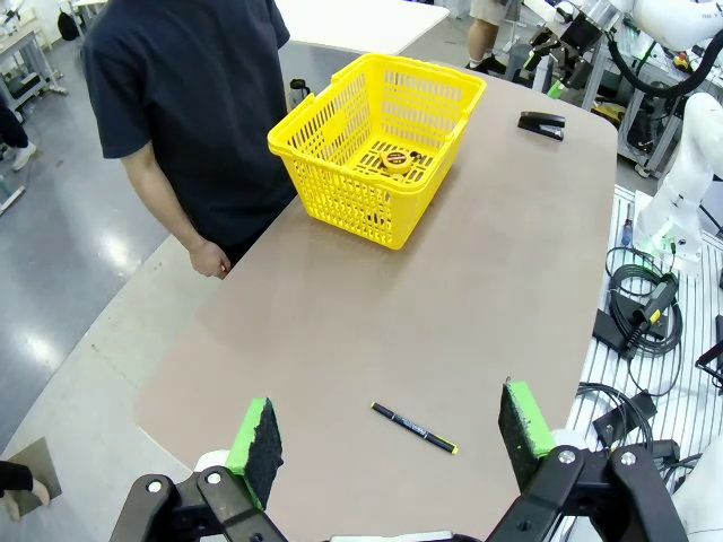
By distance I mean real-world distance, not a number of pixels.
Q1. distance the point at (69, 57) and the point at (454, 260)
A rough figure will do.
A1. 5.4 m.

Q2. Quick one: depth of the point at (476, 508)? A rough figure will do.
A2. 0.5 m.

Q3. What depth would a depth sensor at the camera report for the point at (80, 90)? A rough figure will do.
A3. 2.9 m.

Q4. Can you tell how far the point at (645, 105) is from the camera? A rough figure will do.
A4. 2.2 m.

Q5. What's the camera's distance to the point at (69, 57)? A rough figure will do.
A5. 3.6 m.

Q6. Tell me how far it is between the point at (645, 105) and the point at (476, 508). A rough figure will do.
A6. 2.9 m.

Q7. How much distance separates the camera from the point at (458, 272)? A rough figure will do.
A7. 0.7 m.

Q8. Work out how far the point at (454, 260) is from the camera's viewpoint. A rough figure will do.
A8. 0.7 m.

